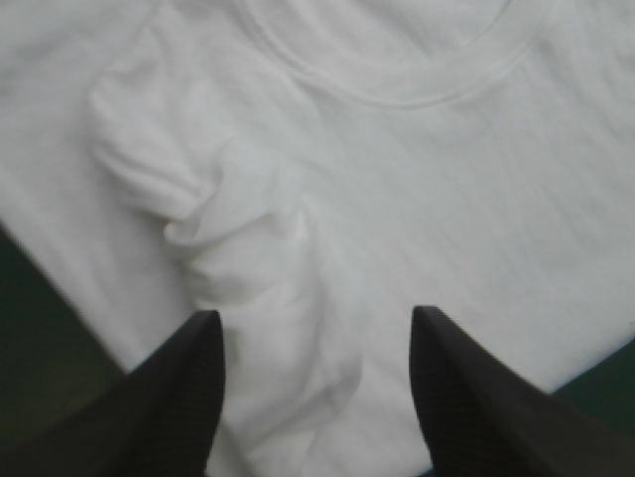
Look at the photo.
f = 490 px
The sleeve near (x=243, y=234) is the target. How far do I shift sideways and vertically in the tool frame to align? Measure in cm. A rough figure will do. 4 cm left, 3 cm down
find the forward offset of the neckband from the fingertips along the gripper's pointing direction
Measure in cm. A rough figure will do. 17 cm
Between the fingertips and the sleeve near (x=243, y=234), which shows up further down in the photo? the fingertips
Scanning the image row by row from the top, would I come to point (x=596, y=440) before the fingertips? no
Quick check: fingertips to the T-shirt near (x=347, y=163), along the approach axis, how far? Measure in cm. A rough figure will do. 15 cm
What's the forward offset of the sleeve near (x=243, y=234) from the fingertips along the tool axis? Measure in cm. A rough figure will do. 13 cm
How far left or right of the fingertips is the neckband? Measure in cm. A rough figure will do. 6 cm right
